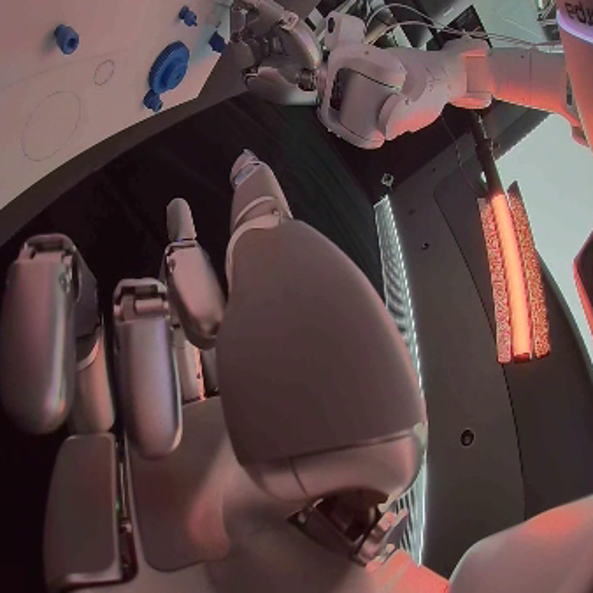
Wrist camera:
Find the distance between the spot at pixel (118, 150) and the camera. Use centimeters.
roughly 24.8 cm
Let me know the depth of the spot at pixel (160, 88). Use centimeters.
roughly 20.4 cm
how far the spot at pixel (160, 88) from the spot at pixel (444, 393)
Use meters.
roughly 1.645 m
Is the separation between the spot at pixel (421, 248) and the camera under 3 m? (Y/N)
Y
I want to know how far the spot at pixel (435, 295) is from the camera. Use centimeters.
roughly 164.7 cm
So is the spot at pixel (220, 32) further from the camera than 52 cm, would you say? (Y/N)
N
